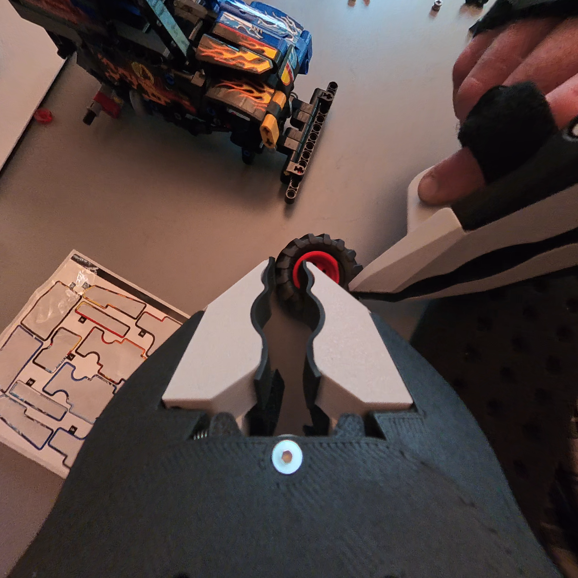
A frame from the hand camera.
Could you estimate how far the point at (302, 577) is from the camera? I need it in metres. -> 0.036 metres
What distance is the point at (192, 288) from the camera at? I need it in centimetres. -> 16.3 centimetres
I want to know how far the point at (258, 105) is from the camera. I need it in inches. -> 5.2 inches
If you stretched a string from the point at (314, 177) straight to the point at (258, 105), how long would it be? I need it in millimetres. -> 67 millimetres
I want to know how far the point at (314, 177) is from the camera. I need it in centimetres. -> 18.5 centimetres
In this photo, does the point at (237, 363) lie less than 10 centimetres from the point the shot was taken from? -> yes
